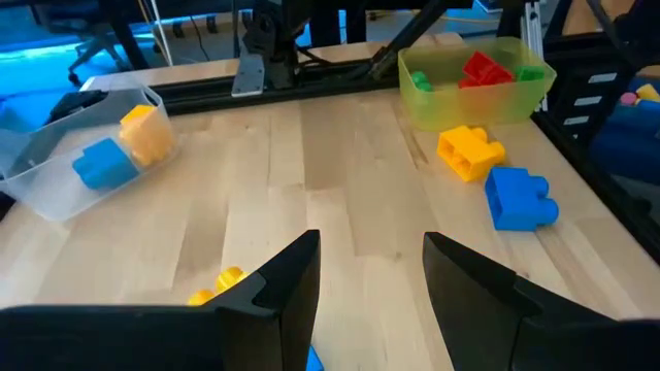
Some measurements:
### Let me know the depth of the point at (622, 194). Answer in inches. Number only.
14.5

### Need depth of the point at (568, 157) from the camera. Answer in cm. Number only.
42.0

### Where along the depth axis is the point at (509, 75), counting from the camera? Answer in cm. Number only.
44.2

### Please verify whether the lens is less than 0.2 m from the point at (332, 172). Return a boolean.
False

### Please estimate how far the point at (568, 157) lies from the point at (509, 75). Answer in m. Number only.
0.129

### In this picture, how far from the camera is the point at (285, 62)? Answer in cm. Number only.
50.8

